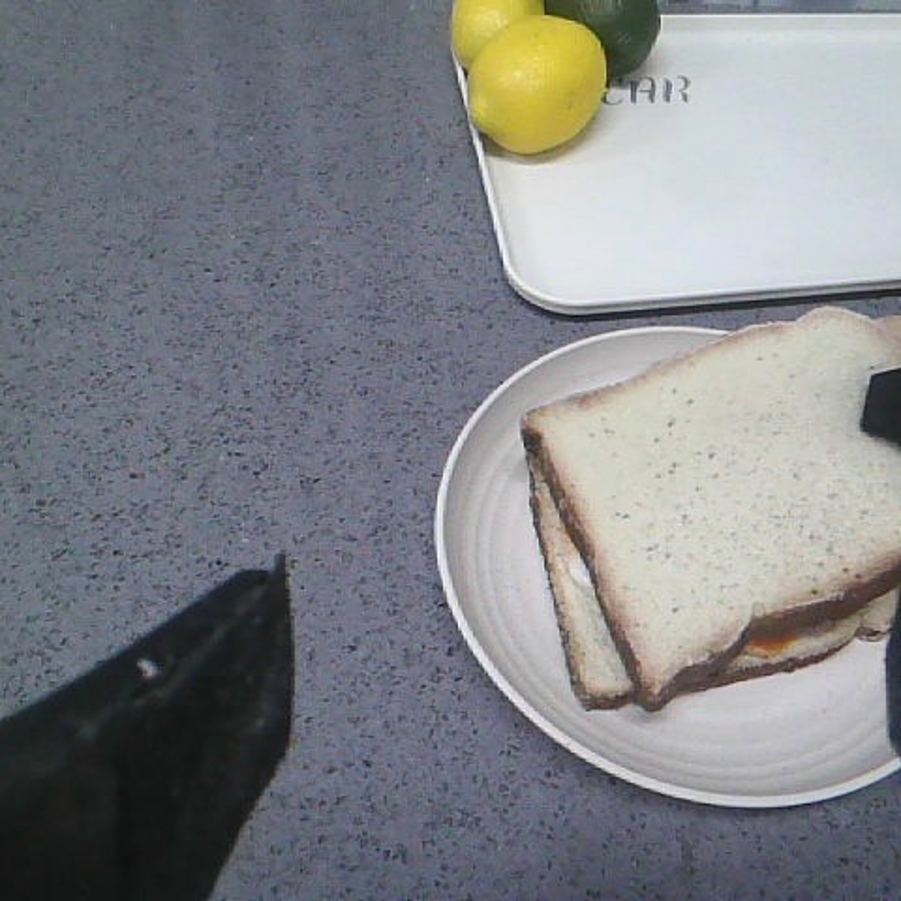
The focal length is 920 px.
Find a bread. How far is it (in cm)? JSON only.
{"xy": [734, 488], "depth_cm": 30.9}
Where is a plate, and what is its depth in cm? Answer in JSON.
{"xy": [532, 695], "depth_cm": 29.3}
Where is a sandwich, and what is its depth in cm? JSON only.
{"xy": [577, 629], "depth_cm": 30.7}
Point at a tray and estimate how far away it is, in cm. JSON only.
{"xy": [793, 169], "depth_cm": 52.5}
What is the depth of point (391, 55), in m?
0.564
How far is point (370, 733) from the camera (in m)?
0.294
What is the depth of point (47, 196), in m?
0.448
